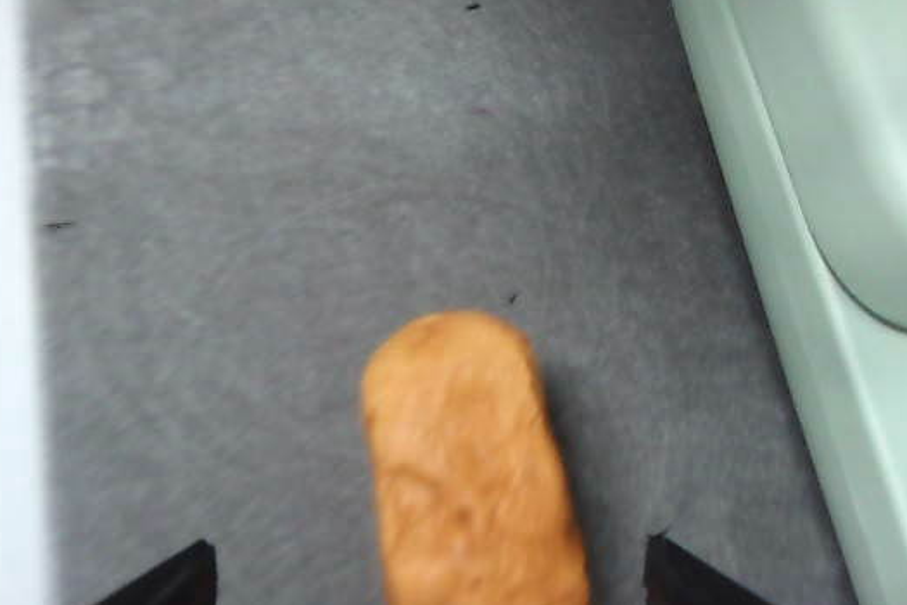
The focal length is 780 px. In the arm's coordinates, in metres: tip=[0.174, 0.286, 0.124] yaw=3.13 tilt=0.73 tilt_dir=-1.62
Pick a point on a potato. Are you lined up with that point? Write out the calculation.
Potato: pixel (472, 493)
Spot straight below the gripper: (422, 597)
Offset right in the picture ≈ 0.011 m
Offset up in the picture ≈ 0.024 m
Picture right, in the arm's axes = (cos(yaw), sin(yaw)) = (cos(3.13), sin(3.13)) = (-1.000, 0.012)
Picture up, in the arm's axes = (-sin(yaw), cos(yaw)) = (-0.012, -1.000)
Move = offset right × picture right + offset up × picture up = 0.011 × (-1.000, 0.012) + 0.024 × (-0.012, -1.000) = (-0.011, -0.024) m
Goal = tip + move = (0.174, 0.286) + (-0.011, -0.024) = (0.163, 0.262) m
Length of the move = √((-0.011)² + (-0.024)²) = 0.026 m
Lined up (within 0.02 m)? 0.026 ≥ 0.02, so no
